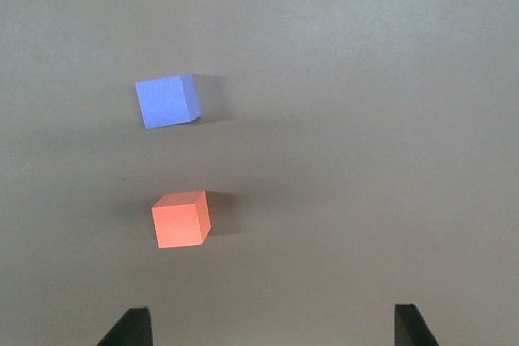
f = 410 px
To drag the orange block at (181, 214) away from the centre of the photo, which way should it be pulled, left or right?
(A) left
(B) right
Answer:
A
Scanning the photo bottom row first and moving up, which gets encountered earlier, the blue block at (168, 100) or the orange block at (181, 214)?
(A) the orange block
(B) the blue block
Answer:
A
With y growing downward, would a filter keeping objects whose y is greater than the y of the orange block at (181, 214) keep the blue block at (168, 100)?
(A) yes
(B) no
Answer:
B
